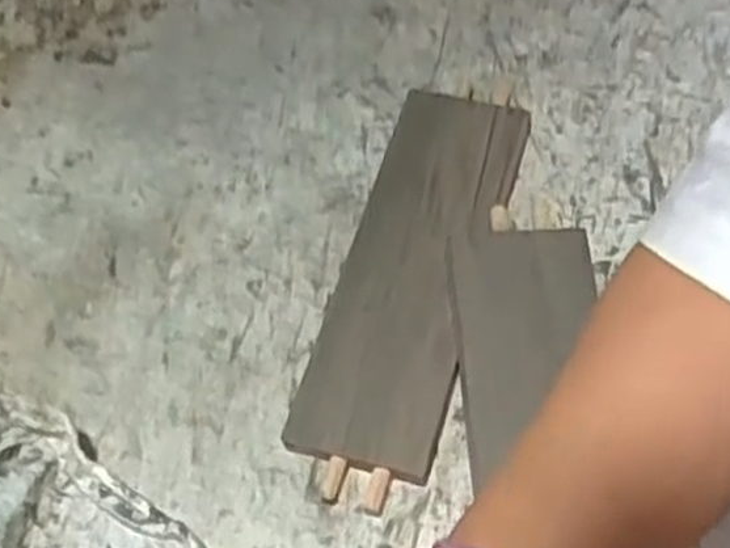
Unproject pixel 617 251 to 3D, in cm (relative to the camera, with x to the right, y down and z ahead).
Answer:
(12.6, -1.1, 49.9)

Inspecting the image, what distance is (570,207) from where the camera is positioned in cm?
51.4

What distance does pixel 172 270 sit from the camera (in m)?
0.520

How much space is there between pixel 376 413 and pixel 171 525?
0.102 metres

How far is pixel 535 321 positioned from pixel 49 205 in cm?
26.9

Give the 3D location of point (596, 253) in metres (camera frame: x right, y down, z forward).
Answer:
(0.115, -0.010, 0.501)

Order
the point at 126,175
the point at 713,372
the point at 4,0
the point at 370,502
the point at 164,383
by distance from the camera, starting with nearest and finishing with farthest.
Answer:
1. the point at 713,372
2. the point at 370,502
3. the point at 164,383
4. the point at 126,175
5. the point at 4,0

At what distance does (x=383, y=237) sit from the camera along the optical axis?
523mm

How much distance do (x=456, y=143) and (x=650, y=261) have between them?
226 millimetres

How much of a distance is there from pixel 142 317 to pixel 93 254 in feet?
0.156

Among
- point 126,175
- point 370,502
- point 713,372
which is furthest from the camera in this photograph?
point 126,175

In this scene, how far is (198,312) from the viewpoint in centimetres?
50.6

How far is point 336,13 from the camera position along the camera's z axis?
61.6cm

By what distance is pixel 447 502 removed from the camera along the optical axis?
17.54 inches

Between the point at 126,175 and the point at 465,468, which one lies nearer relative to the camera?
the point at 465,468

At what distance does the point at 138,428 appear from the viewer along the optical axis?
0.478m

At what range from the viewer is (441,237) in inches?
20.38

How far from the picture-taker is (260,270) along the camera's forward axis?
51.8 cm

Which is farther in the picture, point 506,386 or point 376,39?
point 376,39

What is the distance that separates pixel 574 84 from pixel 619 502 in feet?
1.080

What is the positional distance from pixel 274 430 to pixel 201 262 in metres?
0.102

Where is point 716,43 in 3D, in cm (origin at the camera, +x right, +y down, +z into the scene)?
(19.2, -12.5, 54.9)

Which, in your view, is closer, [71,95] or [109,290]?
[109,290]
